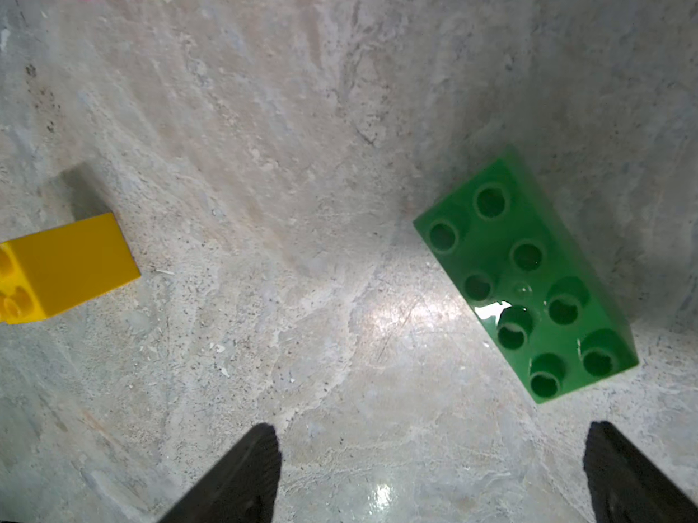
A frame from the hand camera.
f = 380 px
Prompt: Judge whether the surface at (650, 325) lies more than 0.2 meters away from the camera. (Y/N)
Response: N.

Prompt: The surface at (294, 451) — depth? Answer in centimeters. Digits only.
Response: 20.2

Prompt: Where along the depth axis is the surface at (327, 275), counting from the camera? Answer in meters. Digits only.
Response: 0.155

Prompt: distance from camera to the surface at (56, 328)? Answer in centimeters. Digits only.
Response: 26.1

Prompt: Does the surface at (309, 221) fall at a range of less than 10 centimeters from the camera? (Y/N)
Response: N.

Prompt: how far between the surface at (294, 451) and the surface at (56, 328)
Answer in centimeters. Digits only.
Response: 16.0

